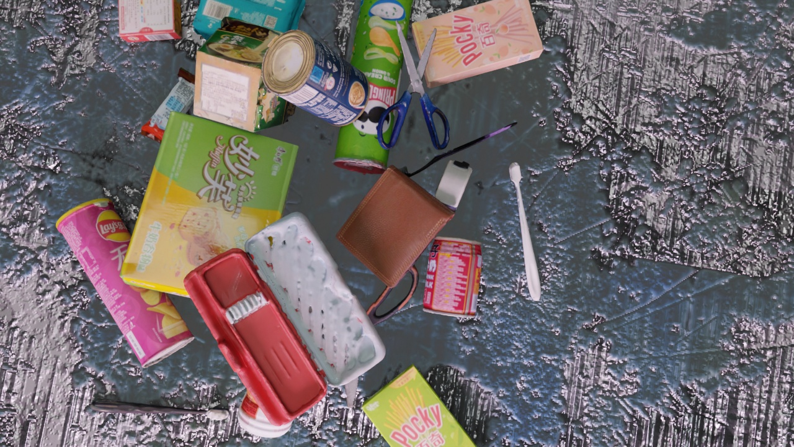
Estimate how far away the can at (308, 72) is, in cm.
65.3
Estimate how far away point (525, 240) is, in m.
0.728
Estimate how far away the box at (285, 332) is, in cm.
64.3
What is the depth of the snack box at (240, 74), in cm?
69.2
